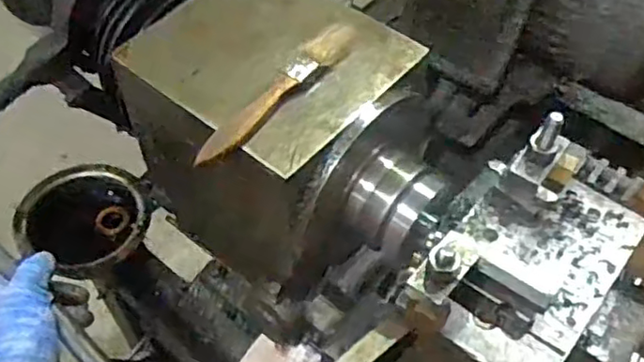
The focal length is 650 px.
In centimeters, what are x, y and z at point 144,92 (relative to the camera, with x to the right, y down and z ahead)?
(-14.0, -7.0, 50.9)

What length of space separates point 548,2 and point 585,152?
6.23 inches

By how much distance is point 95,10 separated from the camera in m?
0.574

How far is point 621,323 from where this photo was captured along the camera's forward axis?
50.5 cm

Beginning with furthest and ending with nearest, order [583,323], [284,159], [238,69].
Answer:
[238,69], [583,323], [284,159]

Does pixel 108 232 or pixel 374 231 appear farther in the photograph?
pixel 108 232

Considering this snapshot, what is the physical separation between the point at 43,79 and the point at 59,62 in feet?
0.067

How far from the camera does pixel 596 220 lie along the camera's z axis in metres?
0.495

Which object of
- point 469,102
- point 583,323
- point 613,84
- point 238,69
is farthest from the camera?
point 469,102

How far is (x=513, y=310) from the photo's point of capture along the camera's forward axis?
1.449ft

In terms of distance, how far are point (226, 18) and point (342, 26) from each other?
0.093 m

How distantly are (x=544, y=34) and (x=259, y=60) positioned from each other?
307 millimetres

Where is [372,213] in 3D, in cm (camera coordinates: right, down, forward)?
(3.5, 2.2, 45.0)

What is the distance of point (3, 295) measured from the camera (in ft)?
1.603

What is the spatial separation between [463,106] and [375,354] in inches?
14.12

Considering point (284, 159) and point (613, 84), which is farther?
point (613, 84)

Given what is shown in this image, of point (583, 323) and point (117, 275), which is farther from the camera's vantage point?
point (117, 275)

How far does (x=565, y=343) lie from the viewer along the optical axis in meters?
0.434

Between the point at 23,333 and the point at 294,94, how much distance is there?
26.1cm

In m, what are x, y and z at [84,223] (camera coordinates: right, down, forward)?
(-0.251, 0.045, 0.687)

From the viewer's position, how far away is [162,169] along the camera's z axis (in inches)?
22.21

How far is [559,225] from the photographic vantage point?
1.610 ft

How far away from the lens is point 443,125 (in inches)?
28.79
